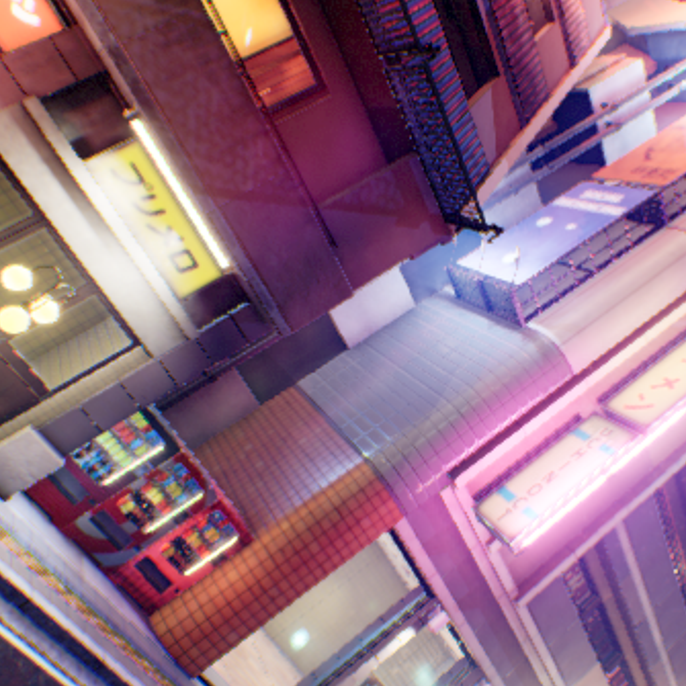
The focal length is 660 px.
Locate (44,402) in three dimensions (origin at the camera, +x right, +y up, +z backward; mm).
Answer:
(-3952, -839, -9885)

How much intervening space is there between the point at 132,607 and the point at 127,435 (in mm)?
2940

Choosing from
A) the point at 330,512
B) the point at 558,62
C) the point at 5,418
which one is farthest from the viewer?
the point at 558,62

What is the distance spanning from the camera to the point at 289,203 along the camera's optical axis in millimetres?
9159

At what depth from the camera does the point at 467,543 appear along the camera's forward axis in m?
13.2

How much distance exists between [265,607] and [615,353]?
333 inches

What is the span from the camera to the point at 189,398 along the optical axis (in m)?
15.6

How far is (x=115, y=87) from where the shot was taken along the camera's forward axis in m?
9.00

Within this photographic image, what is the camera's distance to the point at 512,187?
16.7 meters

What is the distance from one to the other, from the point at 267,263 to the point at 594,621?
51.2 feet

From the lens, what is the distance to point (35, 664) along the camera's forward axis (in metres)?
8.08

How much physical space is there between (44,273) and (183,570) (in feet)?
18.2

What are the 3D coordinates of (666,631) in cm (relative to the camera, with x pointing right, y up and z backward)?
(919, -826, -1705)

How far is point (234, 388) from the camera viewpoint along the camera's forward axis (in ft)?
52.3

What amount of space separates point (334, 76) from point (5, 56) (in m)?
4.15

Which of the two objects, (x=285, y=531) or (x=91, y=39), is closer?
(x=91, y=39)

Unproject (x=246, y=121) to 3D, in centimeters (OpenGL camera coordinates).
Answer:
(-112, 276, -869)

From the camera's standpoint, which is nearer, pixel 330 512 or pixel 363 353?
pixel 330 512

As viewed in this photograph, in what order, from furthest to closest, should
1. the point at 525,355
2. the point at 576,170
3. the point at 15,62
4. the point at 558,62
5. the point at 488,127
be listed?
the point at 576,170 > the point at 558,62 > the point at 525,355 > the point at 488,127 > the point at 15,62

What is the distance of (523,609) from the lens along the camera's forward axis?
14.4 m

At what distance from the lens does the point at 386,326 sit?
55.3 ft

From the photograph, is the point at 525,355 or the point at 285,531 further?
the point at 525,355

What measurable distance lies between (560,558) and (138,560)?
29.0ft
